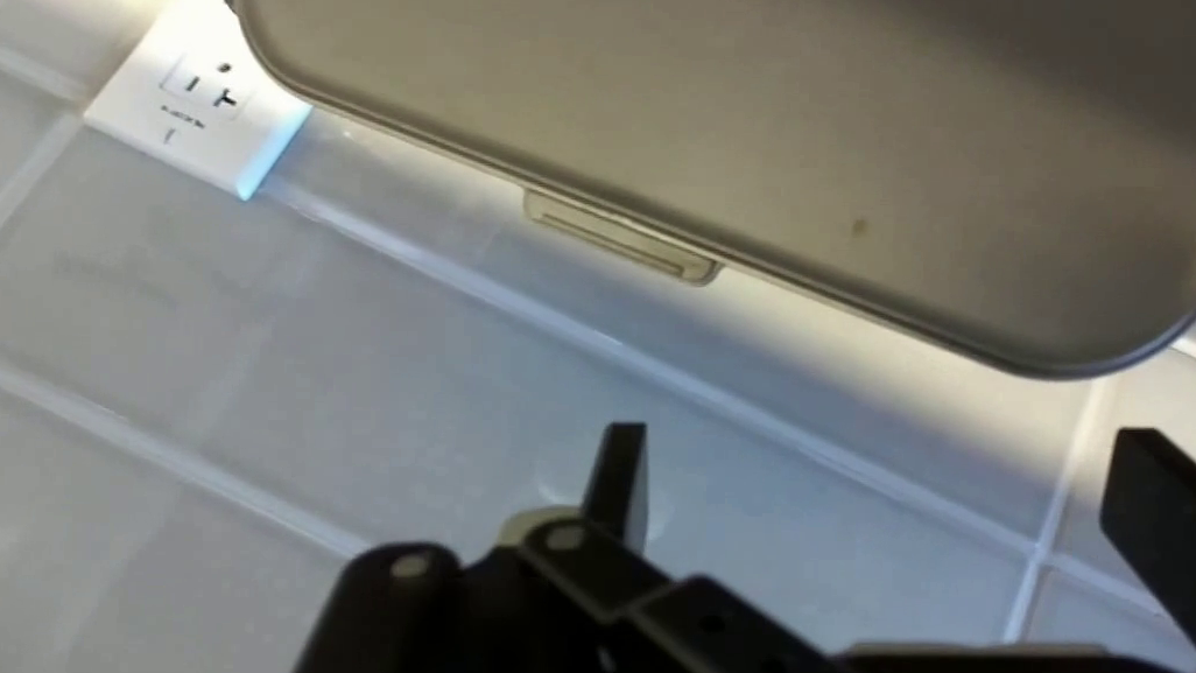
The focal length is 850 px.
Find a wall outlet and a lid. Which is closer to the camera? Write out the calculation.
Wall outlet: at (190, 103), depth ≈ 32.6 cm
Lid: at (957, 132), depth ≈ 17.4 cm
Compare the depths: 17.4 < 32.6
Closer to the camera: lid
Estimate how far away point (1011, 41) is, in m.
0.17
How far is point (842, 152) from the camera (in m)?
0.18
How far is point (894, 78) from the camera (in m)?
0.18
